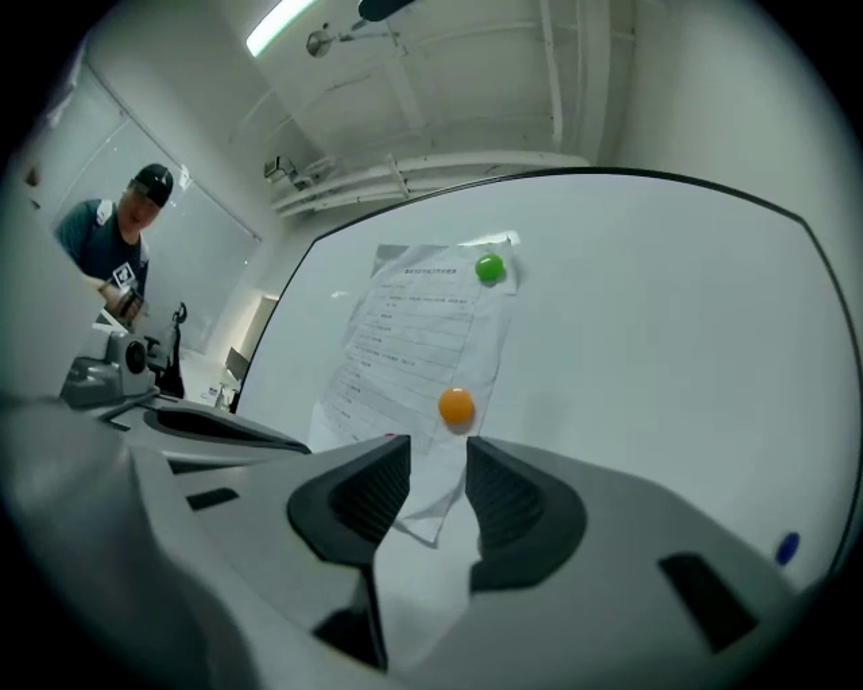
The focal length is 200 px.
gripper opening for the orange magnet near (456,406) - 2.8cm
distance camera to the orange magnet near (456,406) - 15.9cm
